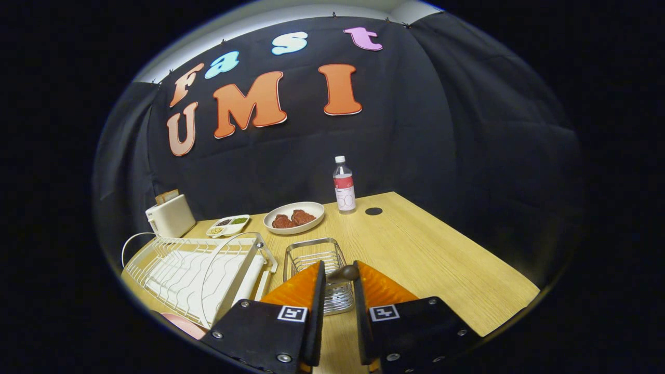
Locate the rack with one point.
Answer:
[199, 270]

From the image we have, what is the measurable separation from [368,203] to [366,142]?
272 millimetres

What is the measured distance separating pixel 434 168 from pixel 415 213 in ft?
1.286

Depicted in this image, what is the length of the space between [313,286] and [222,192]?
2.395 ft

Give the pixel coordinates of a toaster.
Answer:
(169,215)

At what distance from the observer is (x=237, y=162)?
60.2 cm

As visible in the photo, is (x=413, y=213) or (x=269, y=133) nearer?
(x=413, y=213)

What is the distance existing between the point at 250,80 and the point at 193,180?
593 millimetres

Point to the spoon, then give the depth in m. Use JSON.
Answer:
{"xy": [343, 272], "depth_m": 0.112}

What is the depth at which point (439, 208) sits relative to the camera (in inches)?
28.55

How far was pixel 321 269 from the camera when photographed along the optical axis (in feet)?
0.412

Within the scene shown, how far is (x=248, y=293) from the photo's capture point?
7.85 inches

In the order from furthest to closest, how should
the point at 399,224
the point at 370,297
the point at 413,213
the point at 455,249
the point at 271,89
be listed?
the point at 271,89 > the point at 413,213 > the point at 399,224 > the point at 455,249 > the point at 370,297

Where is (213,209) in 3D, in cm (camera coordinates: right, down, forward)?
(-58.4, 8.6, 65.3)

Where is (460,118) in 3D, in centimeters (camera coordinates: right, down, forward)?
(56.1, -39.1, 54.5)

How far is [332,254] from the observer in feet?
1.009

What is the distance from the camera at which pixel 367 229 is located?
1.264 feet

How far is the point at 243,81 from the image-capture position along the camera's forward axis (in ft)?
1.622

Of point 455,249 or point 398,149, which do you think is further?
point 398,149

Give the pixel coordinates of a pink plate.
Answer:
[183, 324]

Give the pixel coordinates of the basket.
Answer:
(317, 259)

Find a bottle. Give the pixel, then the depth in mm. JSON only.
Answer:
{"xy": [344, 185], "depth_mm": 473}

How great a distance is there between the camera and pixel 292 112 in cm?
56.6
